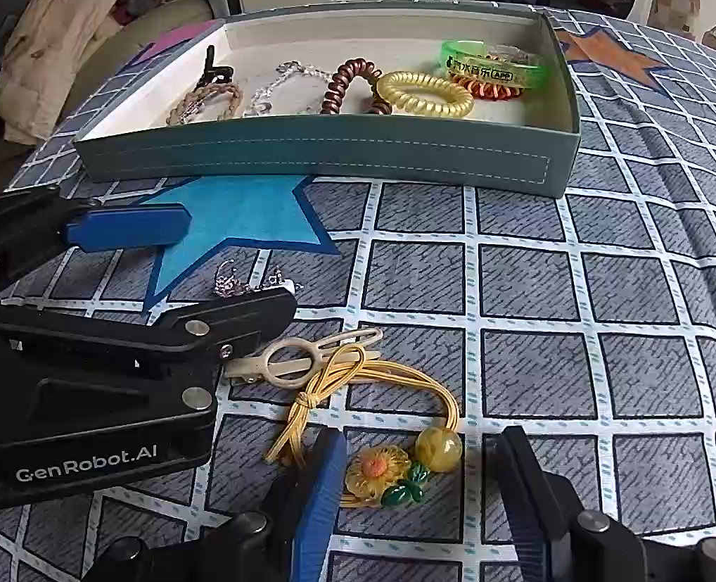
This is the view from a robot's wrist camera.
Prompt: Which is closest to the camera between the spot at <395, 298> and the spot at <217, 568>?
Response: the spot at <217, 568>

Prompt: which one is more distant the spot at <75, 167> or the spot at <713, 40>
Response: the spot at <713, 40>

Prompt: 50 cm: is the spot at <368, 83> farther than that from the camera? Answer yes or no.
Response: no

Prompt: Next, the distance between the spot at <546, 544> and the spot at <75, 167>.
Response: 37.2 cm

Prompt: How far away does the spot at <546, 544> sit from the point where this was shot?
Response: 6.4 cm

